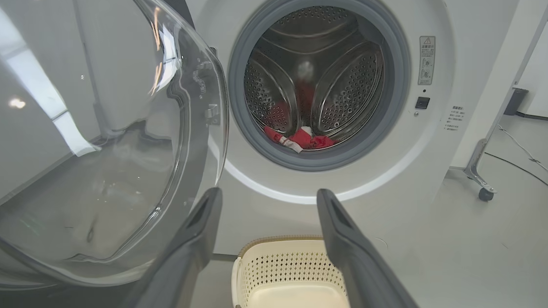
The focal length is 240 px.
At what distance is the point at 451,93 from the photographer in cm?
40.4

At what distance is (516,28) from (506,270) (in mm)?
828

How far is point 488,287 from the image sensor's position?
0.594 m

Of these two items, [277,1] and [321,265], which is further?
[321,265]

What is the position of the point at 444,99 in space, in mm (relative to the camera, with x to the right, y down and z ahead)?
(296, -95, 415)

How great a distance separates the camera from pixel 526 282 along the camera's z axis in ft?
2.012

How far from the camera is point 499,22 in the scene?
35.6 centimetres

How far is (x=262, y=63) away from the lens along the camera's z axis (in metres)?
0.773

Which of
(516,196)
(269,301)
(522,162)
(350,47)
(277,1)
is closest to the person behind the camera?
(277,1)

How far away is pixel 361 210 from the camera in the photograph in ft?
1.693

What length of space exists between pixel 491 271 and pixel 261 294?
682mm

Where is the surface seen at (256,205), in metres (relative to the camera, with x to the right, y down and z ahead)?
(-0.039, 0.117, 0.523)

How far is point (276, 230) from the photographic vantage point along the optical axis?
1.807 feet

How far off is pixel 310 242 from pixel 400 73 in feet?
1.259

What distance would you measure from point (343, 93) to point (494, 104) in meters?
0.699

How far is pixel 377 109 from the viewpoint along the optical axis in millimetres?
460

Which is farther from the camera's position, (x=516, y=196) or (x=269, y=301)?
(x=516, y=196)

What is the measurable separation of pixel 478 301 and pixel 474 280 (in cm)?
7.5

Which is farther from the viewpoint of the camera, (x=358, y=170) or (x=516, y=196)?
(x=516, y=196)

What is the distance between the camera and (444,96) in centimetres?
41.4

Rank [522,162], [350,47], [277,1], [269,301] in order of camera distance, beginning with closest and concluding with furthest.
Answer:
1. [277,1]
2. [269,301]
3. [350,47]
4. [522,162]

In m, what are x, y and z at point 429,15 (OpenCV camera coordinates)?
(0.240, -0.214, 0.374)

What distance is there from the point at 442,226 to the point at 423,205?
44.7cm
